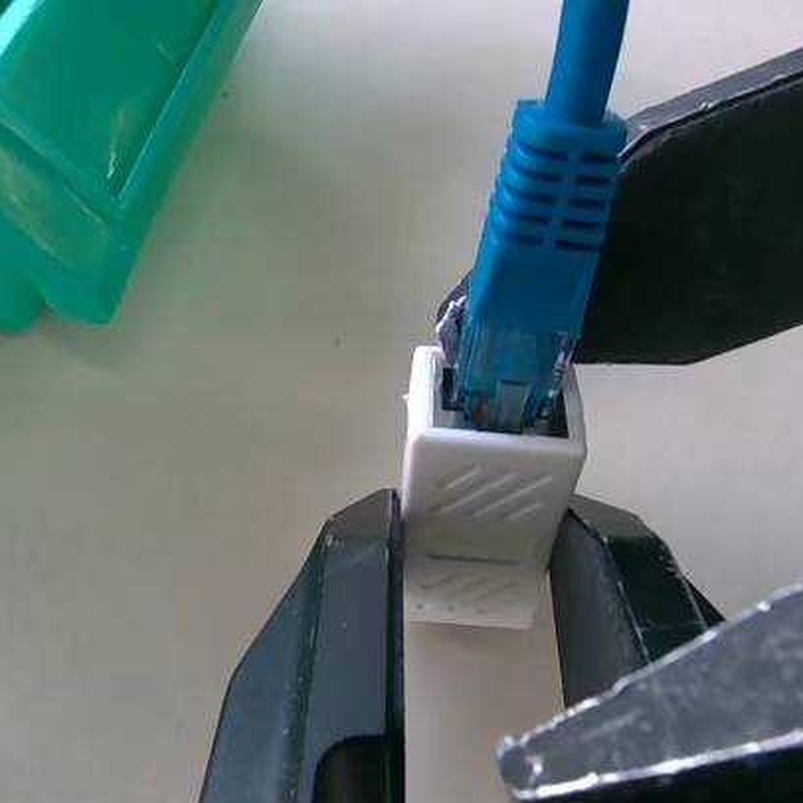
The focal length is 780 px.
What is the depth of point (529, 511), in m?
0.09
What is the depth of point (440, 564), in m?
0.10
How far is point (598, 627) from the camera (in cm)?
7.6
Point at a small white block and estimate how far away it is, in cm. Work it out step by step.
Position in the image: (485, 495)
Endpoints: (402, 482), (571, 494)
Apparent size = sqrt((571 - 402)^2 + (494 - 482)^2) = 169 px
Actual size ≈ 1.9 cm
Depth = focal length * actual size / apparent size = 780 * 1.9 / 169 = 8.8 cm
